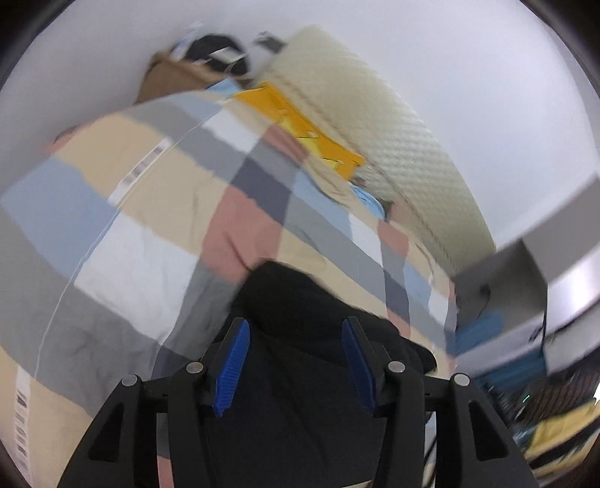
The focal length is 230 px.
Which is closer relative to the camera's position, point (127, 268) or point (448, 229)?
point (127, 268)

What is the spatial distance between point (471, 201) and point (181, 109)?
4.797 feet

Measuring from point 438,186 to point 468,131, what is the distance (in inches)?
15.58

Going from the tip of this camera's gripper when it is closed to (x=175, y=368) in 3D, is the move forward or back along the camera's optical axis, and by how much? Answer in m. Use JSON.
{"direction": "forward", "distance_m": 0.143}

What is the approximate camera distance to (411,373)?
0.069 meters

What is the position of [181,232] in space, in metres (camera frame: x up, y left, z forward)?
(0.055, 0.211, 0.384)

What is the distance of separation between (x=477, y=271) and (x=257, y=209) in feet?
5.432

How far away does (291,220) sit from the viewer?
63.0 centimetres

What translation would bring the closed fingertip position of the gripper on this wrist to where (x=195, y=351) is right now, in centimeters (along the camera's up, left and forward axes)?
(-10.1, 15.4, 17.7)

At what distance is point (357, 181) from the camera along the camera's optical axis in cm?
115.8

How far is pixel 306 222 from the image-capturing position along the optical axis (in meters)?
0.673

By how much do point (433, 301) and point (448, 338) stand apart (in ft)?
0.851

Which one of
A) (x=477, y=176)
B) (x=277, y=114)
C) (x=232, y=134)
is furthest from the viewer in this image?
(x=477, y=176)

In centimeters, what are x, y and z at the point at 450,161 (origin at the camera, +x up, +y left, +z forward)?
(53.8, -81.6, 94.1)

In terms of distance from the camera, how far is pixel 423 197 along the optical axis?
3.645 ft

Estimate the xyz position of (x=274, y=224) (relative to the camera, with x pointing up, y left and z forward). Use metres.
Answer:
(0.095, 0.056, 0.576)

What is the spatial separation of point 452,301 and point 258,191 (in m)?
1.243

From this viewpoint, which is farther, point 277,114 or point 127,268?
point 277,114

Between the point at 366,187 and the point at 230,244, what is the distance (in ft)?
3.125

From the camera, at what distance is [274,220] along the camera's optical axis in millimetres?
582

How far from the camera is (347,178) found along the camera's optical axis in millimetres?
925

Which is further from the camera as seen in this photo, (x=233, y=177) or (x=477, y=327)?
(x=477, y=327)

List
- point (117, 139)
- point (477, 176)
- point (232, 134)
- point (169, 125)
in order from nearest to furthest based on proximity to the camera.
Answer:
point (117, 139) → point (169, 125) → point (232, 134) → point (477, 176)

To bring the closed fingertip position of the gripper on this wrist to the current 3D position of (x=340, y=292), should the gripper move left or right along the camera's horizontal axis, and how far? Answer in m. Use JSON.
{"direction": "right", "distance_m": 0.118}

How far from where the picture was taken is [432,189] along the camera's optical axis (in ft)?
3.494

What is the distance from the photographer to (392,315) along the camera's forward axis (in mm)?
757

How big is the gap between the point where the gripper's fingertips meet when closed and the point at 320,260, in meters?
0.507
